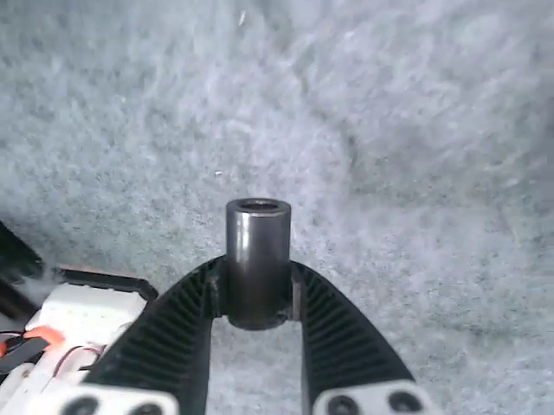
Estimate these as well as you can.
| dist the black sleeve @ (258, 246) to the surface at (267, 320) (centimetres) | 2.3 |
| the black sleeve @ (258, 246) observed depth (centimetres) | 11.4 |
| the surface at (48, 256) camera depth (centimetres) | 22.0 |
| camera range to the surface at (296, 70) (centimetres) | 14.0 |
